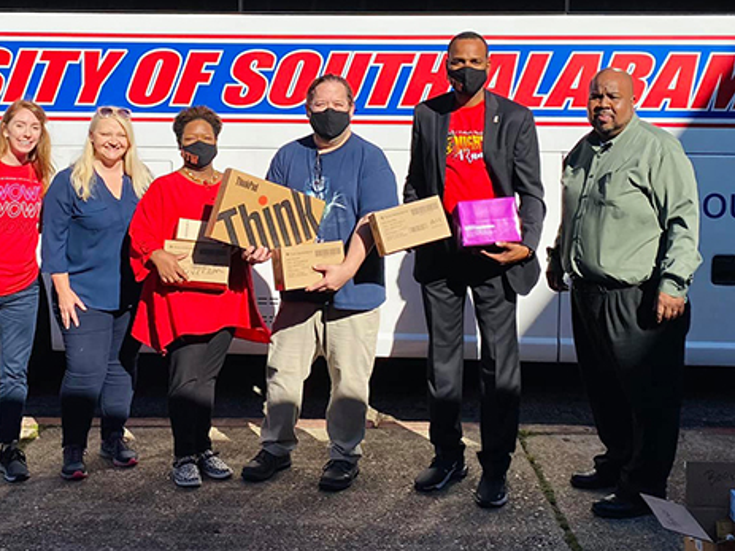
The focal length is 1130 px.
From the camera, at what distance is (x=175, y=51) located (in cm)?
613

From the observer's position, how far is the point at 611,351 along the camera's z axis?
4598 mm

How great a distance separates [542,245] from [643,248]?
192 centimetres

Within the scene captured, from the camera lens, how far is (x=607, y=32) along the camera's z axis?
6111 millimetres

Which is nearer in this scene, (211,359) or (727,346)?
(211,359)

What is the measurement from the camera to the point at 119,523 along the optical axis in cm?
450

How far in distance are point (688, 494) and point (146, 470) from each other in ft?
8.38

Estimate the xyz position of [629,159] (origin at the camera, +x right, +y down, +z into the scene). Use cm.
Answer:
(101, -45, 442)

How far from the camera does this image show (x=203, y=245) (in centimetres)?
471

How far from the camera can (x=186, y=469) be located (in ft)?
16.3

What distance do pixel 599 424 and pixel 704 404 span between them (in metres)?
2.20

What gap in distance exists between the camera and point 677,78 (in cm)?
613

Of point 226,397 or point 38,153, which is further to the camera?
point 226,397

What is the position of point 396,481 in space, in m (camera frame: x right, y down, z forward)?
(0.13, 0.93, 5.10)

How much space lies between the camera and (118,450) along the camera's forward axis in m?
5.27

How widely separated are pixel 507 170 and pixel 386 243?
0.59 meters

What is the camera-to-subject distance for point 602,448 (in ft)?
18.6

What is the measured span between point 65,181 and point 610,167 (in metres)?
2.28

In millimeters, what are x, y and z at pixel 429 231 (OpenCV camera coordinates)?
(246, -177, 4532)

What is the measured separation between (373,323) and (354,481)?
73 centimetres

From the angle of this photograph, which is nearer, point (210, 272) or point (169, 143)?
point (210, 272)
